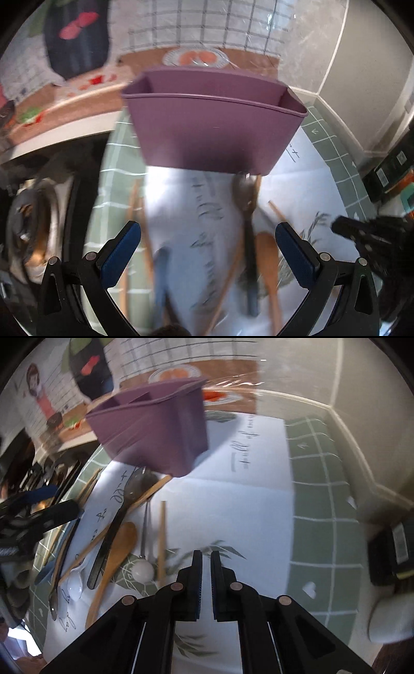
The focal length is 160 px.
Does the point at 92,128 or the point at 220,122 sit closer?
the point at 220,122

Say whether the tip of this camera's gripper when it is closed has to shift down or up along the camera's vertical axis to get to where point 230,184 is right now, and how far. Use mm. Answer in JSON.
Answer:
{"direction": "up", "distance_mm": 23}

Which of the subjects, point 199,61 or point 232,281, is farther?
point 199,61

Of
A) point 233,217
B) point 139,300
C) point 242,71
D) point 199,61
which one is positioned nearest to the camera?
point 139,300

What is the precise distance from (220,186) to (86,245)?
17.6 centimetres

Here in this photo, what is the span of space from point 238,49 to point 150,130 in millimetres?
227

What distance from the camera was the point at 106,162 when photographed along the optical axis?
0.182m

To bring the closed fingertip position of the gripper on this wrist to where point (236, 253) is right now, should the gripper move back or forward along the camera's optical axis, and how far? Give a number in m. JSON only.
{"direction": "forward", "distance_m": 0.023}

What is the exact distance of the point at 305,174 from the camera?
219 mm

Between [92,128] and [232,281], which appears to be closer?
[232,281]

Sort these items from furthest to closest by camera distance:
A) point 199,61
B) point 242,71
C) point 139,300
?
point 242,71 → point 199,61 → point 139,300

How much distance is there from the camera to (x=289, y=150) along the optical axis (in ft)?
0.804

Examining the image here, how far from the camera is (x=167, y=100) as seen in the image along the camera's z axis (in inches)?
4.88

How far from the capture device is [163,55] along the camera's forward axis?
0.216 m

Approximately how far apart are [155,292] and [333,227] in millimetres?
221

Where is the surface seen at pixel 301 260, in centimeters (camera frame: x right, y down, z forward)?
(5.0, 4.6, 6.4)

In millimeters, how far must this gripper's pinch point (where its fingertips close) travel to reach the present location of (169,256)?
65

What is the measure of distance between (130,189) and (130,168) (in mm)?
31

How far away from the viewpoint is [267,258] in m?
0.147

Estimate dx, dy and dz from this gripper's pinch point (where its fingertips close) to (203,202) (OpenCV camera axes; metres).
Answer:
(-0.005, -0.003, 0.053)

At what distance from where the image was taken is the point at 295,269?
0.069 metres

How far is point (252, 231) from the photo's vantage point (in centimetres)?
16.8

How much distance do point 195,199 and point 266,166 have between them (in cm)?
10.0

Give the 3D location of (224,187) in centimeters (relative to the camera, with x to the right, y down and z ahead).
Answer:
(2.1, 1.6, 19.6)

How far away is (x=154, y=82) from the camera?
0.171 m

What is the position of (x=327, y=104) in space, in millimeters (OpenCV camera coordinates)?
(297, -177, 284)

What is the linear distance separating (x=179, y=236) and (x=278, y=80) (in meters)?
0.232
